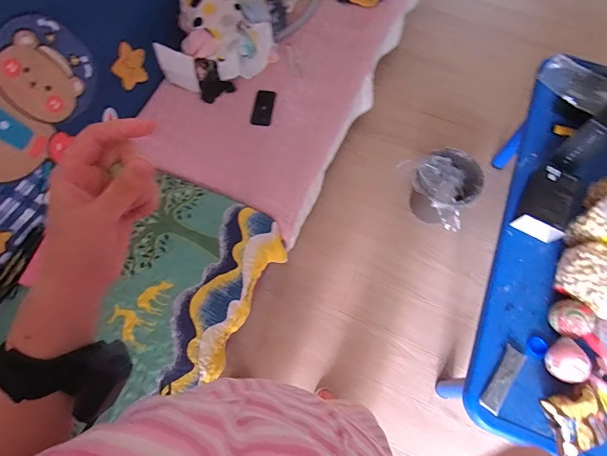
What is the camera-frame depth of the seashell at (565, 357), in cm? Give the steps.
Edge pixels: (551, 345), (584, 381)
Real size across the view ≈ 10.8 cm
Size in pixels = √((584 − 551)² + (381 − 345)²) = 49 px
Focal length ≈ 380 px
Distance from the camera = focal length × real size / size in pixels = 380 × 10.8 / 49 = 83.8 cm
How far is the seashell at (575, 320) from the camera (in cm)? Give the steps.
Edge pixels: (547, 319), (596, 319)
Real size across the view ≈ 11.4 cm
Size in pixels = 596 − 547 = 49 px
Distance from the camera = focal length × real size / size in pixels = 380 × 11.4 / 49 = 88.4 cm
